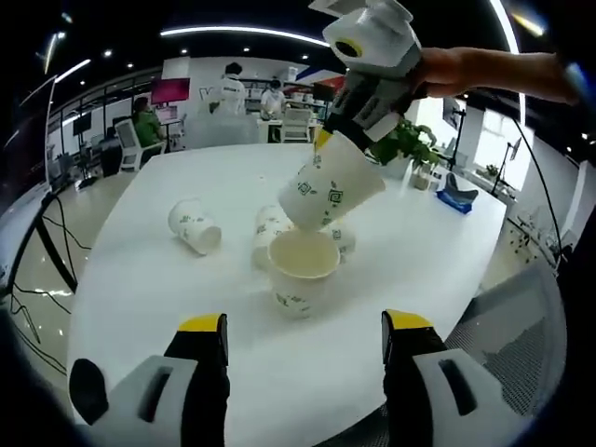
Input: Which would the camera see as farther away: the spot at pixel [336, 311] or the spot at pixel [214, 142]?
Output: the spot at pixel [214, 142]
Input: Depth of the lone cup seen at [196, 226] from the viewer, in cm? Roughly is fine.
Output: 28 centimetres
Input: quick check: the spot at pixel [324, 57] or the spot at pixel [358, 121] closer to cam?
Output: the spot at pixel [358, 121]
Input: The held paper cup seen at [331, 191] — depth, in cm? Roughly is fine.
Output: 17 centimetres
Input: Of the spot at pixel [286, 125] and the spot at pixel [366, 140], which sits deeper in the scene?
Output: the spot at pixel [286, 125]
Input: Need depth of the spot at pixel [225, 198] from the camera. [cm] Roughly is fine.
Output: 47 centimetres
